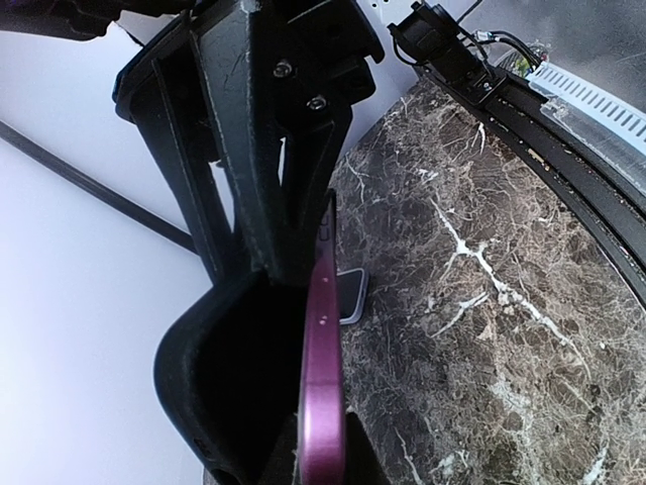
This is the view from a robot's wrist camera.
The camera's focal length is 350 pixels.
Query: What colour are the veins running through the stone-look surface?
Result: White
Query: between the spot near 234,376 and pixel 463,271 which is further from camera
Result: Pixel 463,271
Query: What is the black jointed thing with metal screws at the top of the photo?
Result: It is part of a robot gripper.
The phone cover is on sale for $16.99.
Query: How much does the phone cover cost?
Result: $16.99
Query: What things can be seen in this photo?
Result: A black gripper, a slim purple object, a marbled surface, a black cable, a black rail and a white slotted strip
